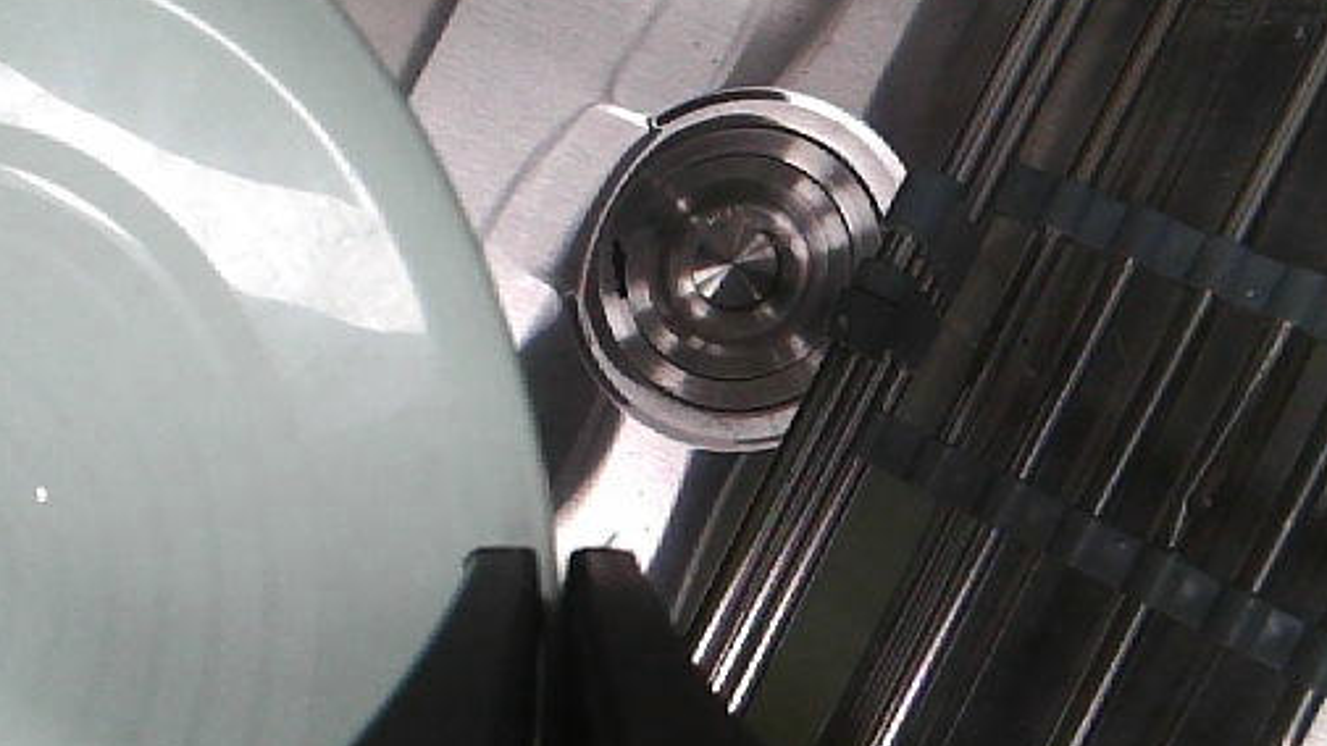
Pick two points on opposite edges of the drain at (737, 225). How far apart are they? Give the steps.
Physical size ~ 13.9 cm
Endpoints: (643, 419), (801, 95)
Apparent size = sqrt((801 - 643)**2 + (419 - 95)**2) = 360 px
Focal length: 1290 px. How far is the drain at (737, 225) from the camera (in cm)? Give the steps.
Depth = focal length * physical size / apparent size = 1290 * 13.9 / 360 = 49.8 cm
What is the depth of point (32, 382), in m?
0.16
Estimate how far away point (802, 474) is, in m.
0.28
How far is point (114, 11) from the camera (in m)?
0.15
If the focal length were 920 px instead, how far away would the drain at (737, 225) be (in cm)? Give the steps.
Depth = focal length * physical size / apparent size = 920 * 13.9 / 360 = 35.5 cm
